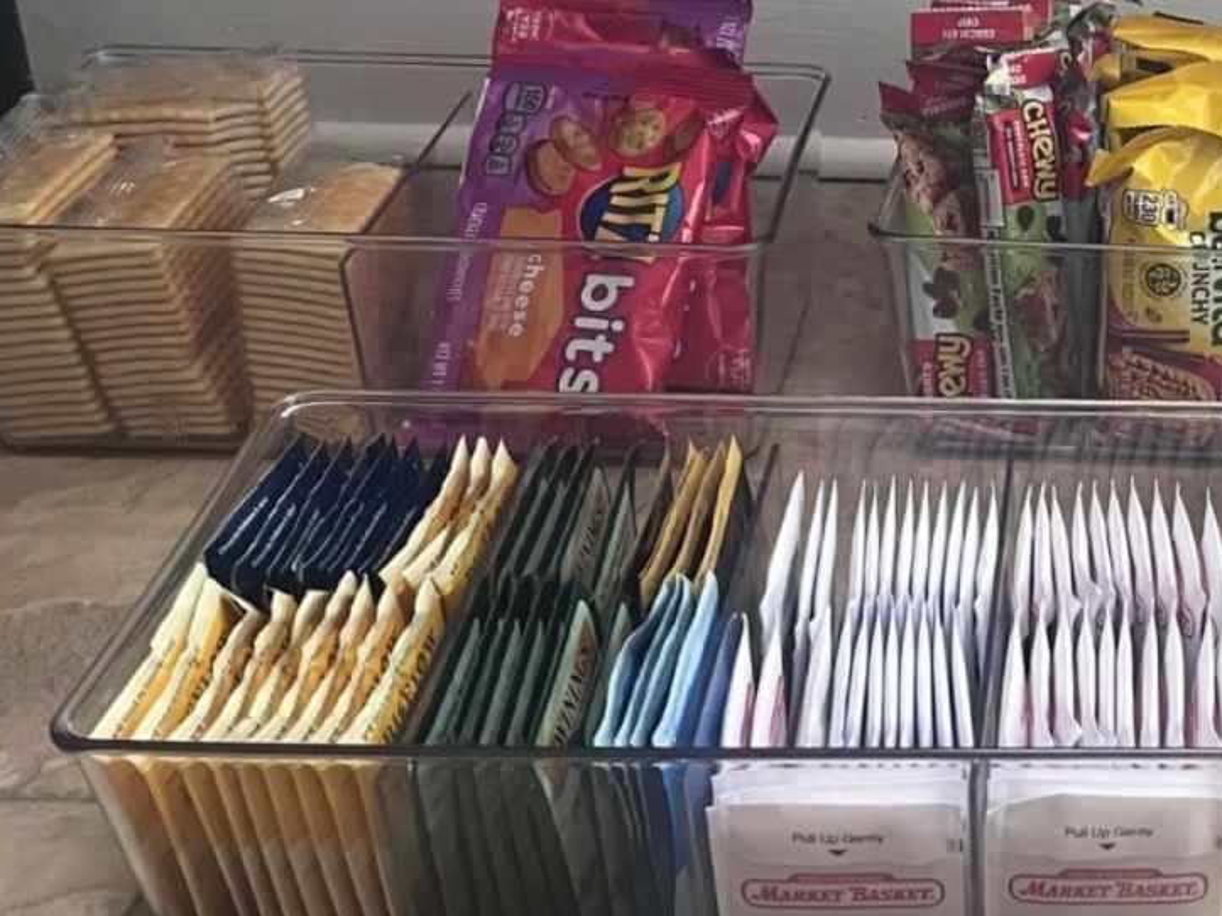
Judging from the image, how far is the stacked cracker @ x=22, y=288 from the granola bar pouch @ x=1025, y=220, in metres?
About 0.352 metres.
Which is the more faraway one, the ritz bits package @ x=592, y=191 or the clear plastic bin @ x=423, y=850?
The ritz bits package is farther.
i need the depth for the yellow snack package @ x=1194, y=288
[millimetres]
Close to 1001 millimetres.
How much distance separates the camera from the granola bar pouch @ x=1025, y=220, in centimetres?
I'd say 102.7 centimetres.
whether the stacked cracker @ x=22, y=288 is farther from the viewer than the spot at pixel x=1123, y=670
Yes
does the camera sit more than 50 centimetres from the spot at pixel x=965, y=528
Yes
